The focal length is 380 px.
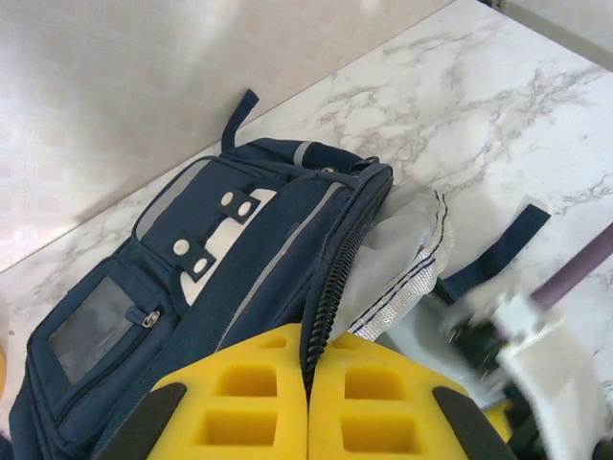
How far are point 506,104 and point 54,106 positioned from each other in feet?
1.673

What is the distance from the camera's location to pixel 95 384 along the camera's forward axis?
32.3 cm

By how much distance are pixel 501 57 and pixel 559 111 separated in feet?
0.371

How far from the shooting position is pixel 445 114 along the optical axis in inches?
18.50

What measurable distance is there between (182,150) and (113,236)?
0.141m

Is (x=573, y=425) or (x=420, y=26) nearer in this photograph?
(x=573, y=425)

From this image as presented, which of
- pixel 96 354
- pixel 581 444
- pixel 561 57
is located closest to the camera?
pixel 581 444

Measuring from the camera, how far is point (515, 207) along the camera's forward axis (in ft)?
1.296

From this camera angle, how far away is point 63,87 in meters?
0.364

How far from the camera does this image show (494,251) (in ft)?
1.225

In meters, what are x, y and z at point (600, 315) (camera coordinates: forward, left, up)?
(0.332, -0.264, -0.078)

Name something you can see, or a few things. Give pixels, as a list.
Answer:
- backpack (239,278)

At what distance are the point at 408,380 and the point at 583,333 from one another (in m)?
0.354

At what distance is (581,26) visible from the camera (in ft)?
1.619

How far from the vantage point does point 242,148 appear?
414mm

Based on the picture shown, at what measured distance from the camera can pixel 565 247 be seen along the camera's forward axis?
1.201ft

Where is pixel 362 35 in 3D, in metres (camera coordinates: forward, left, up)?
(0.519, -0.080, 0.268)
